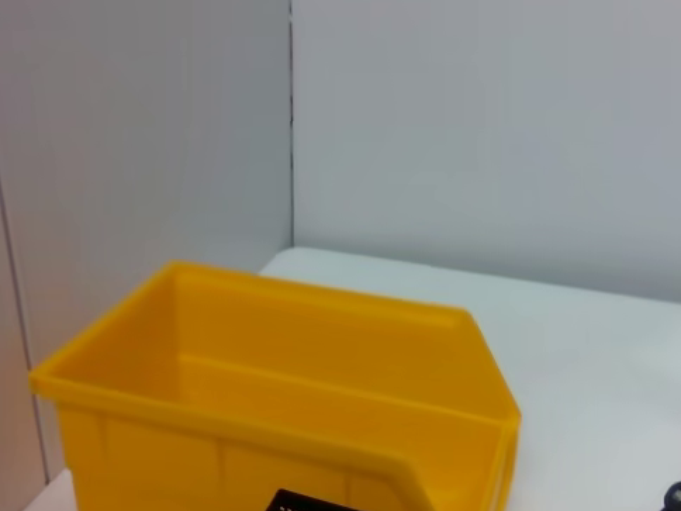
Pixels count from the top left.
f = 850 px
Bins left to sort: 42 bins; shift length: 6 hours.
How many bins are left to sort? There are 42 bins left to sort.
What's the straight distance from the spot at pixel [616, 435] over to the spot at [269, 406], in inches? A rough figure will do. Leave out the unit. 9
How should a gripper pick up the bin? Grip one of its upper rims firmly and lift it slowly, keeping it level.
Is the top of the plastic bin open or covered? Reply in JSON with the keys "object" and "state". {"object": "plastic bin", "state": "open"}
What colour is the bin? The bin is a yellow-orange colour.
